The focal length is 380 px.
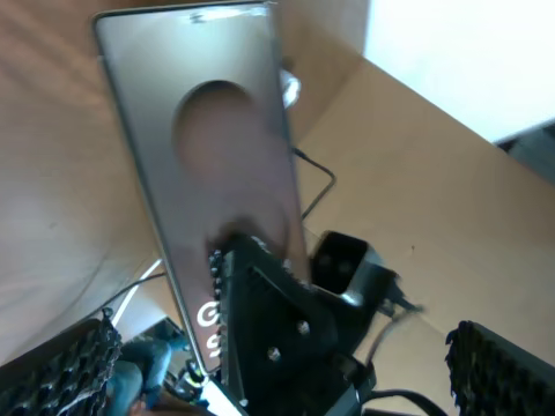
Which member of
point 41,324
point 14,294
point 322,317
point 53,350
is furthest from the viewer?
point 41,324

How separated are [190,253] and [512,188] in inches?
33.65

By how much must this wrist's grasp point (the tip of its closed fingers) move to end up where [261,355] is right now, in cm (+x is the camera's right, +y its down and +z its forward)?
(-0.8, 3.7, 8.6)

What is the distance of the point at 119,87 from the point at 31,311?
331 mm

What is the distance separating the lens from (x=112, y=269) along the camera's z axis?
0.47m

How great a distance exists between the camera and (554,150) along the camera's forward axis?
2.621 ft

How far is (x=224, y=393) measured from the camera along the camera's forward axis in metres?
0.18

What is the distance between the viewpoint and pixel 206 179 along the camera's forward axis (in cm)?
16.1

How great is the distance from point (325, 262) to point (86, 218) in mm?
224

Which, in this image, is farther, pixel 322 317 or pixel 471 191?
pixel 471 191

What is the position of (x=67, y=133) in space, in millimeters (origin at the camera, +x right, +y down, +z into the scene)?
(-141, -50, 253)

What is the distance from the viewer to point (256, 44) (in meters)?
0.16

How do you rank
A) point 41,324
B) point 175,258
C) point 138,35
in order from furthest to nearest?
1. point 41,324
2. point 175,258
3. point 138,35

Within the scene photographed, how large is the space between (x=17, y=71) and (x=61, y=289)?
260 millimetres

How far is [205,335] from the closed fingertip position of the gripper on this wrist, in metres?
0.10

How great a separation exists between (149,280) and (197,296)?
0.48 metres

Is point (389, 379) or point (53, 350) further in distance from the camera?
point (389, 379)

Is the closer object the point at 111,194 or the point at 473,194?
the point at 111,194

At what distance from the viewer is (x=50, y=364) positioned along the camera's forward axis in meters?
0.07

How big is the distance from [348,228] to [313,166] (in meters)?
0.17

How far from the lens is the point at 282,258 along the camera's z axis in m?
0.20

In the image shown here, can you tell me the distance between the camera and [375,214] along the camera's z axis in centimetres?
87.1

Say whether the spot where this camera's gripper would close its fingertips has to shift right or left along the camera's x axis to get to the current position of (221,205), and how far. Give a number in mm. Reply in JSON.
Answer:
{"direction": "left", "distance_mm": 26}

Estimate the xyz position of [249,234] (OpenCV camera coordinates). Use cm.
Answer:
(-1.4, 1.3, 18.4)

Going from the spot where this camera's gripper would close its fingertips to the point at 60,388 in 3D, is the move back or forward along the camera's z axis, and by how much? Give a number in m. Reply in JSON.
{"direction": "back", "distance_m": 0.020}

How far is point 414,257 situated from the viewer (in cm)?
84.9

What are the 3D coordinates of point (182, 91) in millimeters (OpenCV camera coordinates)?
(-36, -44, 143)
